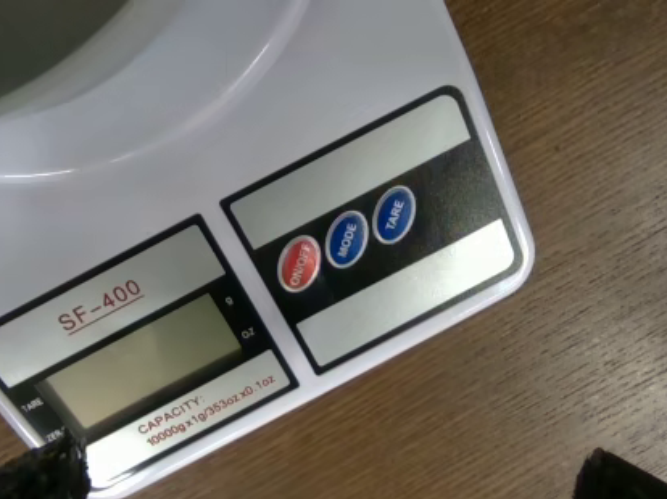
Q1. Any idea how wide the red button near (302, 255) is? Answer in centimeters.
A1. Something like 1.1 cm.

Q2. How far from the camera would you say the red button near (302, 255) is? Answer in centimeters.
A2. About 14.0 cm from the camera.

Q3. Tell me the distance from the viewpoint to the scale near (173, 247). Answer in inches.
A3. Estimated at 5.3 in.

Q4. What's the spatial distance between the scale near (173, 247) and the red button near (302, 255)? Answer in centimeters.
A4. Roughly 3.3 cm in a straight line.

